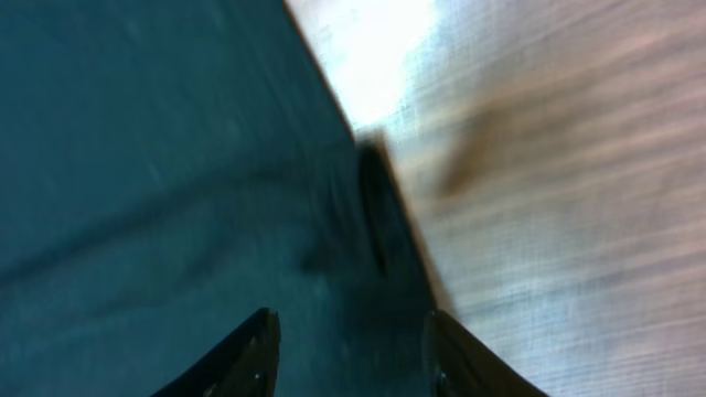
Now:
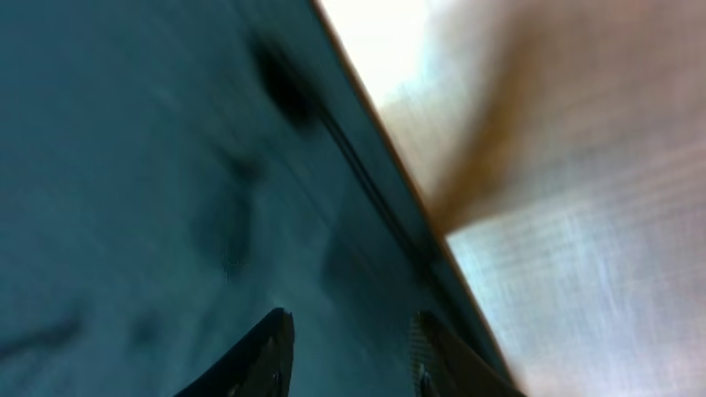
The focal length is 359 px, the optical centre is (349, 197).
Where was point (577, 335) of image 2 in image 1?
out of view
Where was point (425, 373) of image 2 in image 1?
on the gripper
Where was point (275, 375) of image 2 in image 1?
on the gripper
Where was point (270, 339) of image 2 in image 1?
on the gripper
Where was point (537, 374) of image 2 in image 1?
out of view
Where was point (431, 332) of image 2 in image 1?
on the gripper
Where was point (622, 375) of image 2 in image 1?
out of view
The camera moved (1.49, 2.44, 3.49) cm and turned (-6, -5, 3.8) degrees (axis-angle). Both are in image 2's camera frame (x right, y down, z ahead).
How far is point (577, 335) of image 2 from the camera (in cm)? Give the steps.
Match in image 1: out of view, so can't triangulate
Depth ≈ 11.0 cm
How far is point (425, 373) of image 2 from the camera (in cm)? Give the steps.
Match in image 1: it moves with the camera, so can't triangulate
Depth ≈ 8.1 cm
